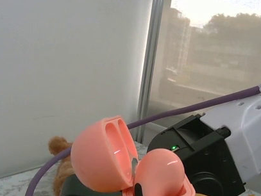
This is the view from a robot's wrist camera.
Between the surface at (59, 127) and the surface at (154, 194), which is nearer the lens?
surface at (154, 194)

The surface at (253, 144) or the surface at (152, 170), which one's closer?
surface at (152, 170)

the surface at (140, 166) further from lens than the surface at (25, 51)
No

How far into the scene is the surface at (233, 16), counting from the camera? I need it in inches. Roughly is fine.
32

